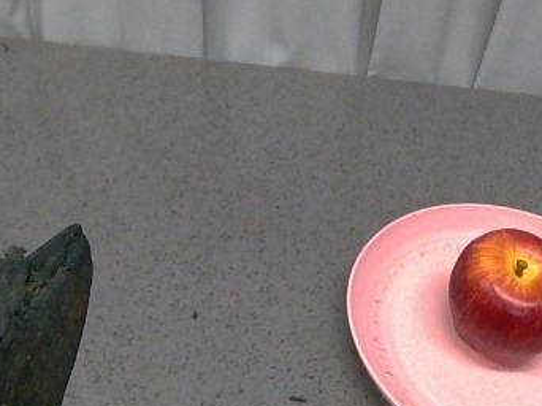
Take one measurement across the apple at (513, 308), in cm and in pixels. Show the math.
Actual size ≈ 8.4 cm
Endpoints: (513, 229), (513, 362)
Size in pixels = 362 - 229 = 133 px
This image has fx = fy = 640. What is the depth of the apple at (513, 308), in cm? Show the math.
Distance from the camera = focal length × actual size / size in pixels = 640 × 8.4 / 133 = 40.4 cm
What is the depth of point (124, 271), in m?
0.479
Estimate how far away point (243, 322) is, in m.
0.443
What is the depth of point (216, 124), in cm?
65.5
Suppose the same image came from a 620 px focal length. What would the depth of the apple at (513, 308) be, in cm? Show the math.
Distance from the camera = focal length × actual size / size in pixels = 620 × 8.4 / 133 = 39.2 cm
